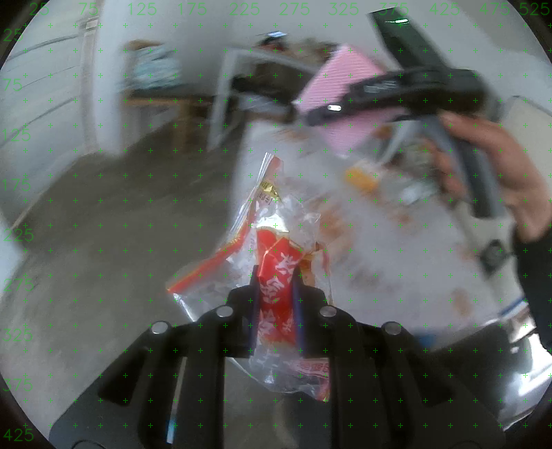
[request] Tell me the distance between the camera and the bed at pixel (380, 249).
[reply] Around 31.9 centimeters.
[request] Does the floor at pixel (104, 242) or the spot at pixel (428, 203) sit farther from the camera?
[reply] The floor at pixel (104, 242), by depth.
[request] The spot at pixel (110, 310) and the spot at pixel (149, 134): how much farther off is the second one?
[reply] My estimate is 79.9 centimeters.
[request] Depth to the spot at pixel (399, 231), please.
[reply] I'd say 38.1 centimeters.
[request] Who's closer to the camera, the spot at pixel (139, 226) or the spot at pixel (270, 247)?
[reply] Closer: the spot at pixel (270, 247)
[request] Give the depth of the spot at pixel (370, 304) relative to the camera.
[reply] Approximately 23.8 centimeters.
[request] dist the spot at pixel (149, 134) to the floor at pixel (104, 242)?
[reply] Around 101.1 centimeters.
